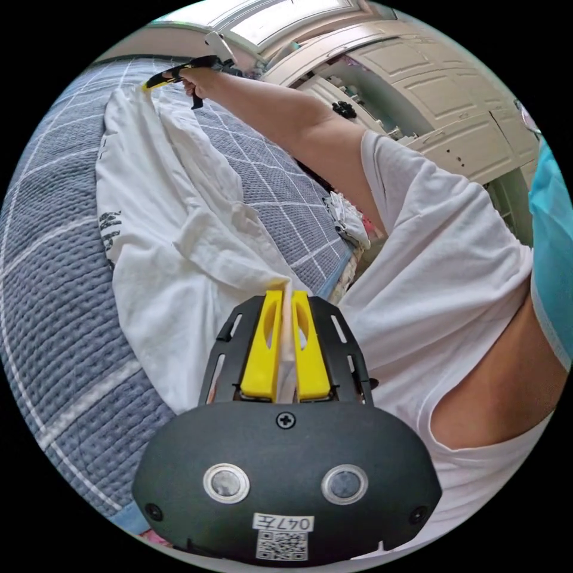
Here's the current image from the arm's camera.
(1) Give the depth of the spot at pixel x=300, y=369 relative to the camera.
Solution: 7.0cm
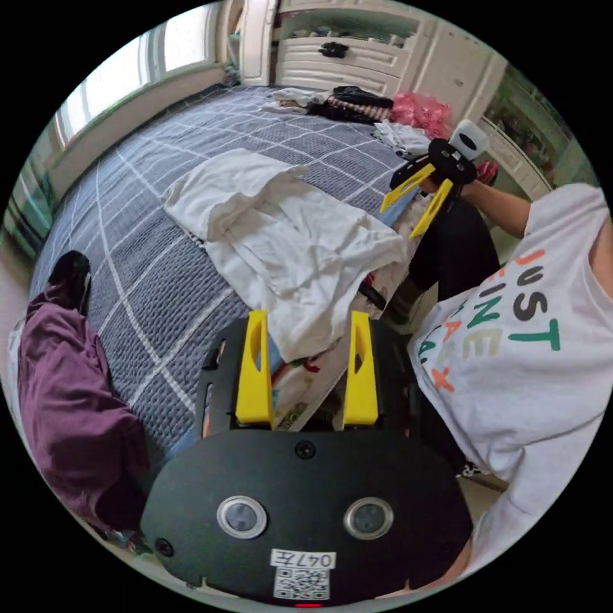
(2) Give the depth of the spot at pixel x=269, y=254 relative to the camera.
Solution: 24.8cm
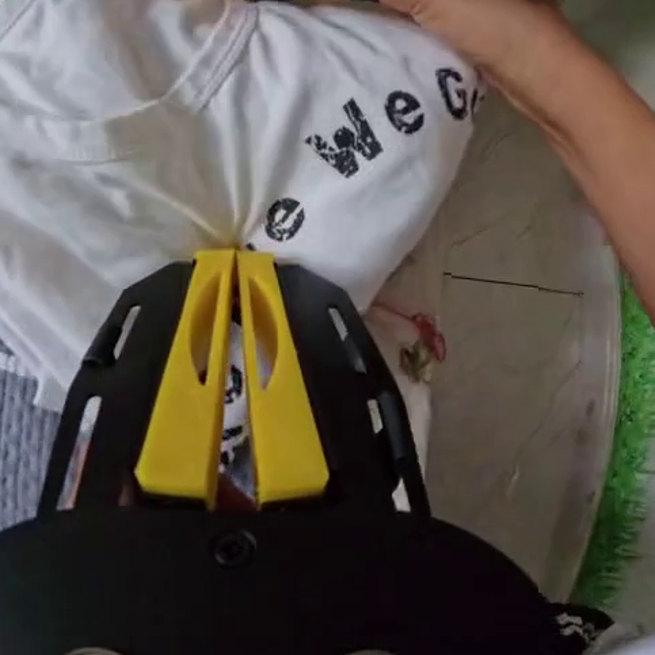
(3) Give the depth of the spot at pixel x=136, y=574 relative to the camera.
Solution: 4.5cm
